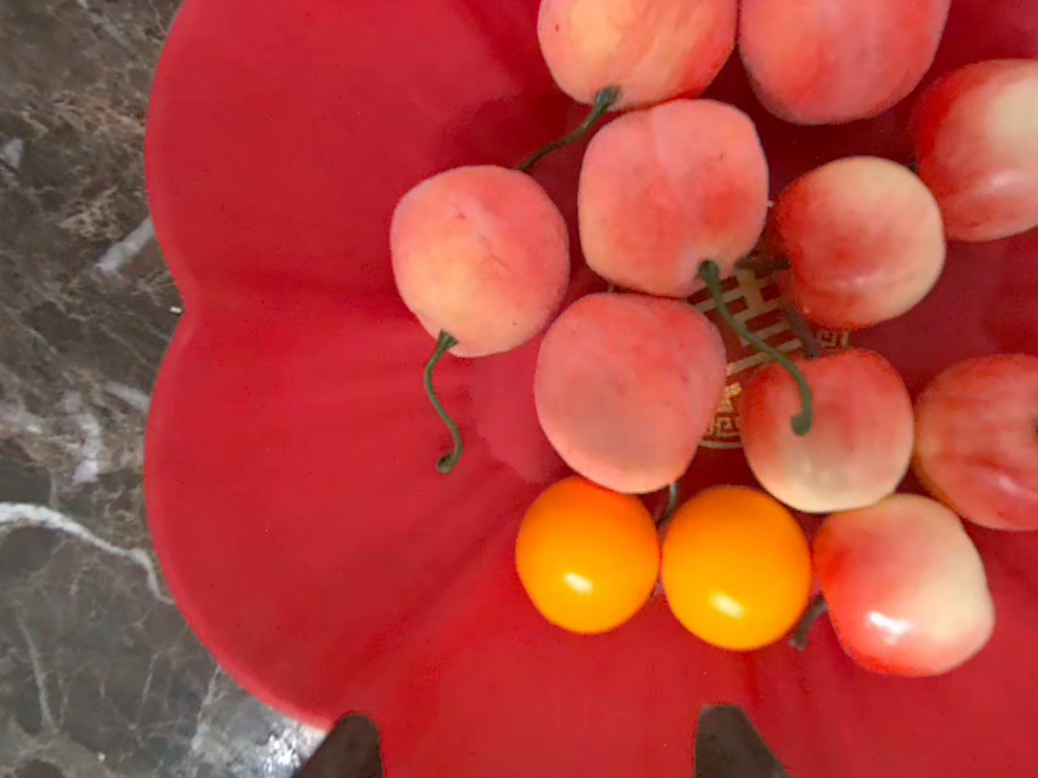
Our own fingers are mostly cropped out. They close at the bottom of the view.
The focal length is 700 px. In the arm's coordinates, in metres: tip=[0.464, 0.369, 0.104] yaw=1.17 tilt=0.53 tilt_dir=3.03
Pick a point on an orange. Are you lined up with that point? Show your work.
Orange: at (586, 546)
Where the gripper would land: (585, 613)
Offset right in the picture ≈ 0.000 m
Offset up in the picture ≈ 0.014 m
Picture right, in the arm's axes = (cos(yaw), sin(yaw)) = (cos(1.17), sin(1.17)) = (0.390, 0.921)
Picture up, in the arm's axes = (-sin(yaw), cos(yaw)) = (-0.921, 0.390)
Move = offset right · picture right + offset up · picture up = 0.000 · (0.390, 0.921) + 0.014 · (-0.921, 0.390) = (-0.013, 0.005) m
Goal = tip + move = (0.464, 0.369) + (-0.013, 0.005) = (0.451, 0.374) m
Distance to move = √((-0.013)² + 0.005²) = 0.014 m
Lined up (within 0.02 m)? 0.014 < 0.02, so yes
